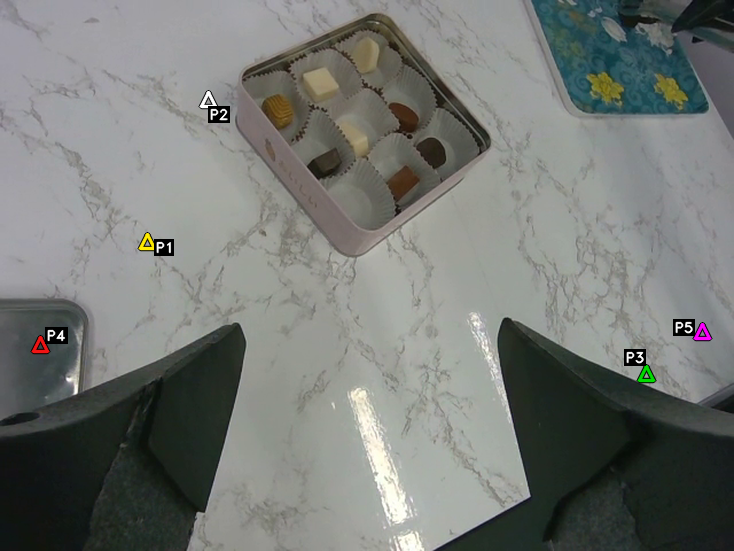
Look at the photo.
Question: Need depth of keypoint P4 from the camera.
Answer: Approx. 318 mm.

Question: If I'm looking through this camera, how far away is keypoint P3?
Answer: Approx. 483 mm.

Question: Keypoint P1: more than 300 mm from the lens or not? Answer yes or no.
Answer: Yes.

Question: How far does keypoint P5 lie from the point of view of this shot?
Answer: Approx. 529 mm.

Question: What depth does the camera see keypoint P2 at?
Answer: Approx. 417 mm.

